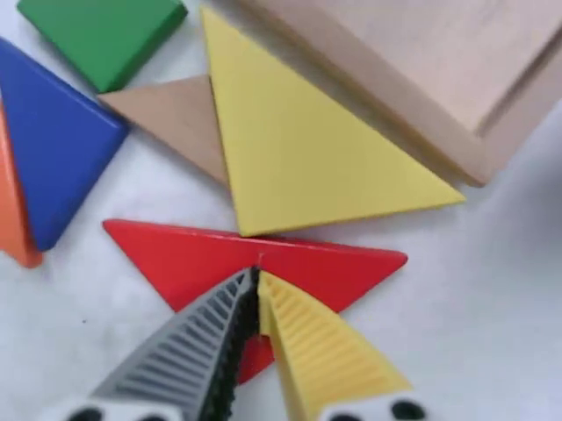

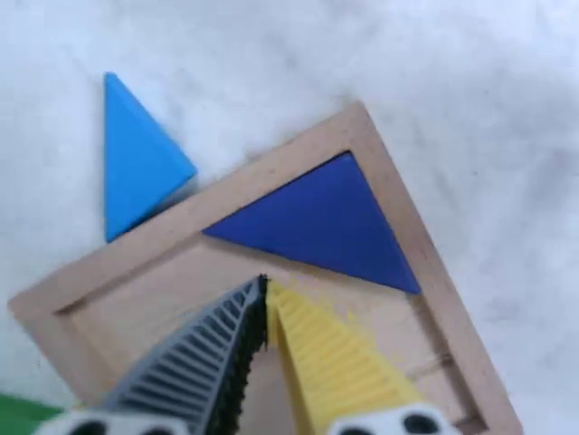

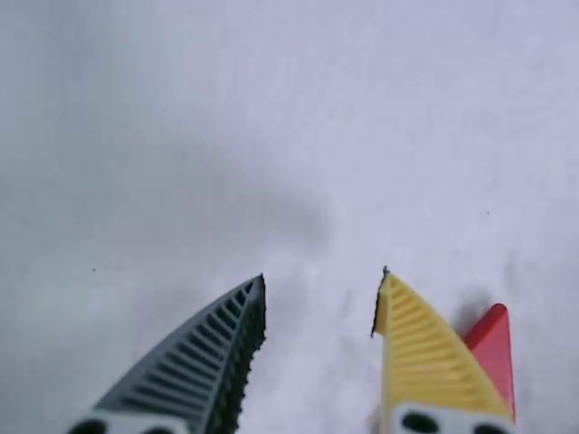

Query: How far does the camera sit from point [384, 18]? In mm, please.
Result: 150
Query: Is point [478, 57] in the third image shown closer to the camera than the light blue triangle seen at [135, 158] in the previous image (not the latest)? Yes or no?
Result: No.
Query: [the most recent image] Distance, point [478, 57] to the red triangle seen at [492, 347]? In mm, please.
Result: 104
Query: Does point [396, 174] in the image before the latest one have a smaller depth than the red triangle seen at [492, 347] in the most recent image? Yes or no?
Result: Yes.
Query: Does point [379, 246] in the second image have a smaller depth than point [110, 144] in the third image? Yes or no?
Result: Yes.
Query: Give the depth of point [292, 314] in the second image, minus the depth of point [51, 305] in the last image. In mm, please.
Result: -43
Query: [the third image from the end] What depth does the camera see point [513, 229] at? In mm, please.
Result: 123
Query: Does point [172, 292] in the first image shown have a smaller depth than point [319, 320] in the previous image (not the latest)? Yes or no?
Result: No.
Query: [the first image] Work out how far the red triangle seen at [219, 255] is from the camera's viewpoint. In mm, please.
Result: 124
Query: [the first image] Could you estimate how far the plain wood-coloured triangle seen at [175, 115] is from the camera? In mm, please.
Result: 121
